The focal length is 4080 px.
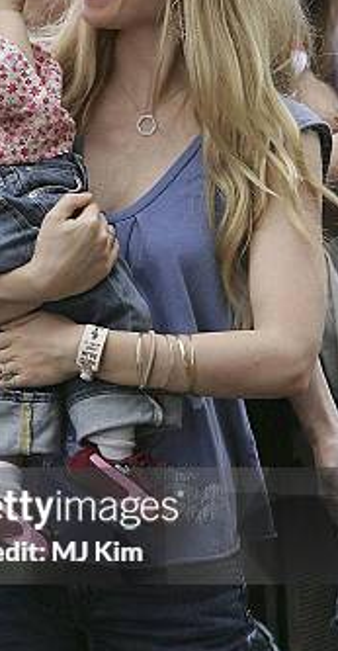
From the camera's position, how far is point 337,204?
642cm

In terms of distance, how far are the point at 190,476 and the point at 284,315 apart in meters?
0.29

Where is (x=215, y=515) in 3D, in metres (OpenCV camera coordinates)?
(0.07, 0.29, 6.15)

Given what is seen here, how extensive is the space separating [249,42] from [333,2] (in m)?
3.93

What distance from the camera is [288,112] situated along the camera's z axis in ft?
20.5

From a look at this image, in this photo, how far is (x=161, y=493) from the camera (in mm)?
6142

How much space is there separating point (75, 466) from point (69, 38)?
0.82 metres

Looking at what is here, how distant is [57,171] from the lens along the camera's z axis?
6129 mm

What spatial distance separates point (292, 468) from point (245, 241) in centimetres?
198

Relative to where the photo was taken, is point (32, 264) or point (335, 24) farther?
point (335, 24)

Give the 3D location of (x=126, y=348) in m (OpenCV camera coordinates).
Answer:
(-0.06, 0.03, 5.95)

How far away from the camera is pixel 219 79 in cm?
619

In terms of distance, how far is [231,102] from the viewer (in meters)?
6.17

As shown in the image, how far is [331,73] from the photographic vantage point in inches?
398

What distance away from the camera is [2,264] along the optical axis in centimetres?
603

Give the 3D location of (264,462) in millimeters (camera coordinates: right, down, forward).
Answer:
(197, 282, 8412)

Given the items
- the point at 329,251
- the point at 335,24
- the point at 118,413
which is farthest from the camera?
the point at 335,24

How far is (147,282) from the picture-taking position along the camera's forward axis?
6.17 metres

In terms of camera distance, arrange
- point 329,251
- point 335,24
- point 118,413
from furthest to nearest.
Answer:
point 335,24, point 329,251, point 118,413

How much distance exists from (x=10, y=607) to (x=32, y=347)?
386mm

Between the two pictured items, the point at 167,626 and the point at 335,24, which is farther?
the point at 335,24

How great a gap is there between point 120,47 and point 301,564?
2102mm

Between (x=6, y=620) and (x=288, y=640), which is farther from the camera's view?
(x=288, y=640)
